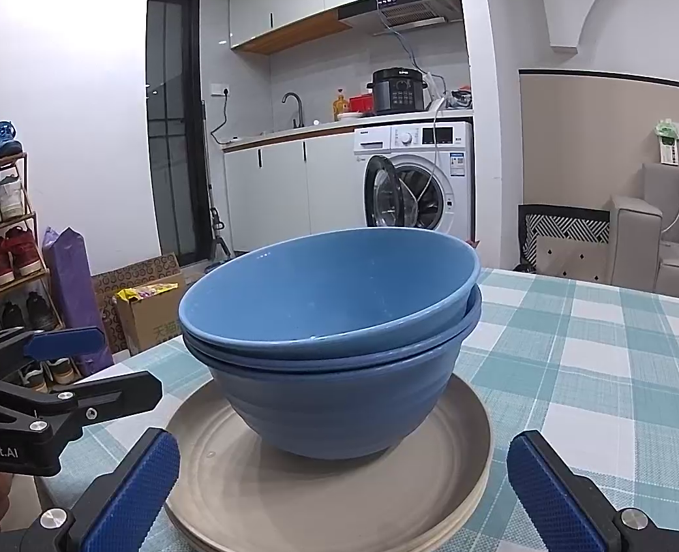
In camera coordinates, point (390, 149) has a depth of 1.90 metres.
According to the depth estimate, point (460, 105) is 1.77 metres from the camera.
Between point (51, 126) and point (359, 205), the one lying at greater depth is point (359, 205).
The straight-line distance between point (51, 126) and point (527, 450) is 1.90 metres.
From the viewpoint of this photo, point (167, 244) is 2.58 metres away.
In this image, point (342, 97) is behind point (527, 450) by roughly 2.45 metres.
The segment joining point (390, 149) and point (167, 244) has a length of 1.63 metres.
